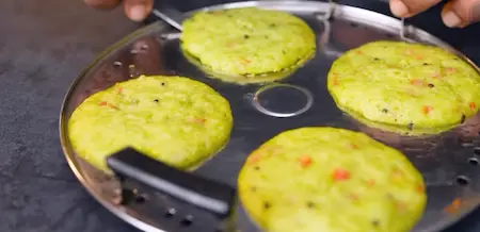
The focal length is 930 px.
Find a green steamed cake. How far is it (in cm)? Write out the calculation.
Location: (152, 122)
Edge pixels: (68, 125), (230, 118)
Span in pixels = √((230 − 68)² + (125 − 118)²) = 162 px
Real span ≈ 7.7 cm
Depth = focal length × real span ÷ span in pixels = 930 × 7.7 ÷ 162 = 44.2 cm
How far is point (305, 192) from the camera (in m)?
0.396
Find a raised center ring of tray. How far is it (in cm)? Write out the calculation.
Location: (283, 100)
Edge pixels: (253, 100), (313, 100)
Span in pixels = 313 − 253 = 60 px
Real span ≈ 3.0 cm
Depth = focal length × real span ÷ span in pixels = 930 × 3.0 ÷ 60 = 46.5 cm
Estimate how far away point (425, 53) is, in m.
0.485
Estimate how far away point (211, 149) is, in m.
0.432
